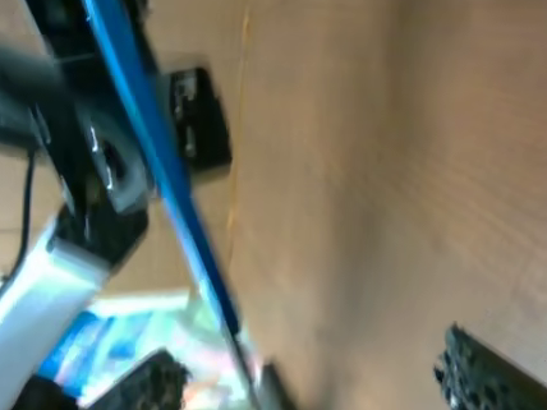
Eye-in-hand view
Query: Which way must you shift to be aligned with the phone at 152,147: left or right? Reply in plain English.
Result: I'm going with left.
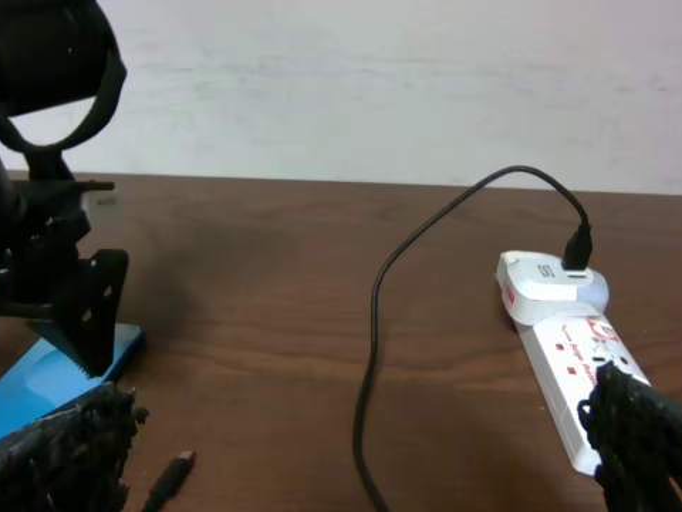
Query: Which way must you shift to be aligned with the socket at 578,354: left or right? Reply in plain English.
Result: I'm going with right.
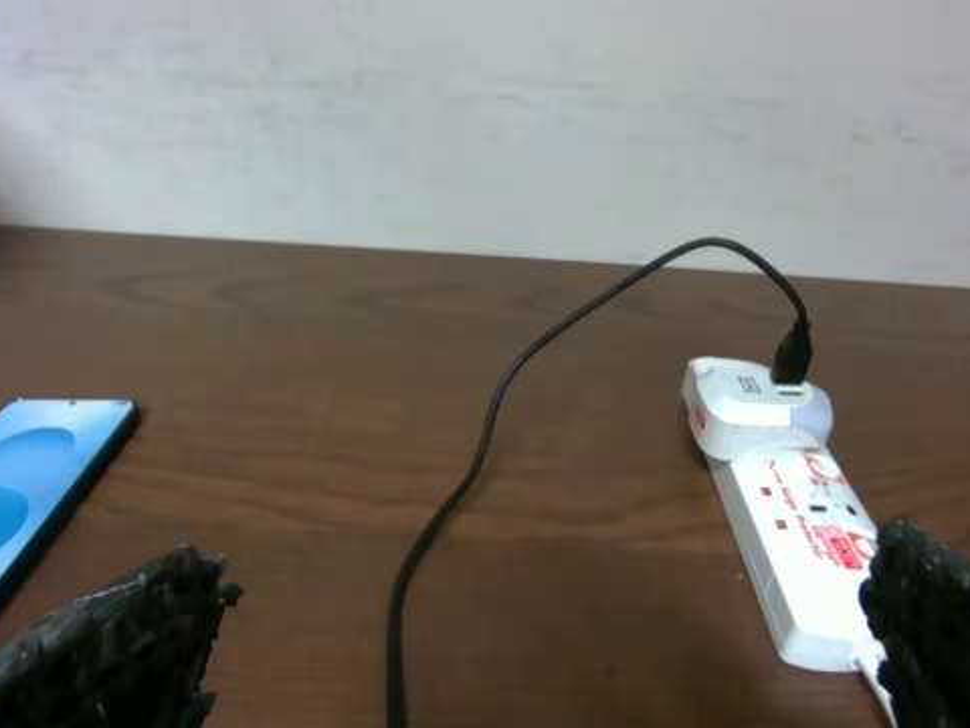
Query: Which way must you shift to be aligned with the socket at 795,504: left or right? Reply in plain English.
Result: I'm going with right.
